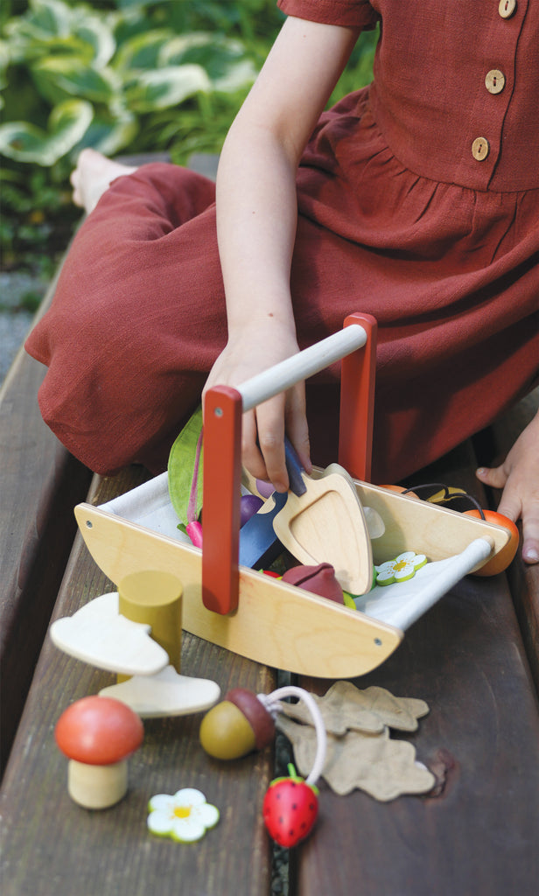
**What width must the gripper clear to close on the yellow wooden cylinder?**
3.3 cm

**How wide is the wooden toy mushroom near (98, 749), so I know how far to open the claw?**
4.2 cm

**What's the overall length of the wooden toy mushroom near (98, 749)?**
6.1 cm

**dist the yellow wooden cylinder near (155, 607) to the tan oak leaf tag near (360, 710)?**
14.6 cm

